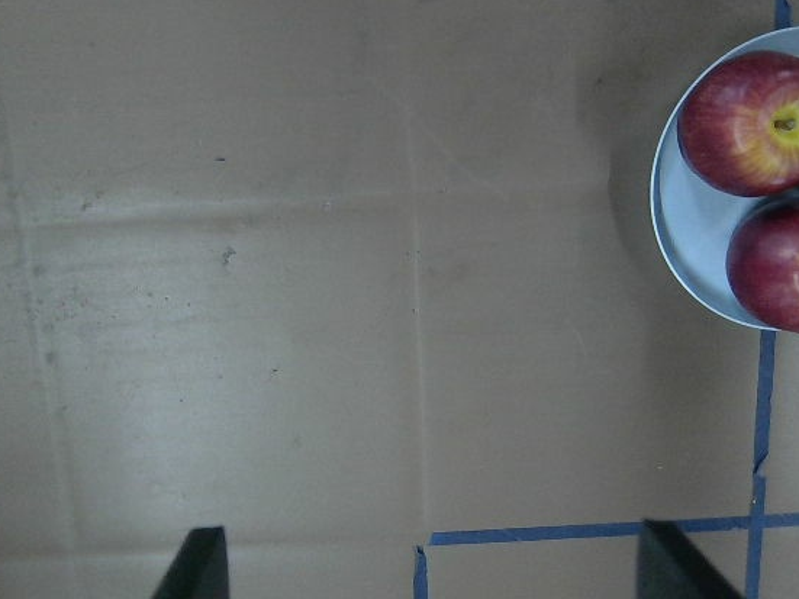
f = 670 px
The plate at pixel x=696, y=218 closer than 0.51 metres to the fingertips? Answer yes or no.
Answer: Yes.
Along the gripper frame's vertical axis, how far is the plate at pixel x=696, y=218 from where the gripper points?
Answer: 0.084 metres up.
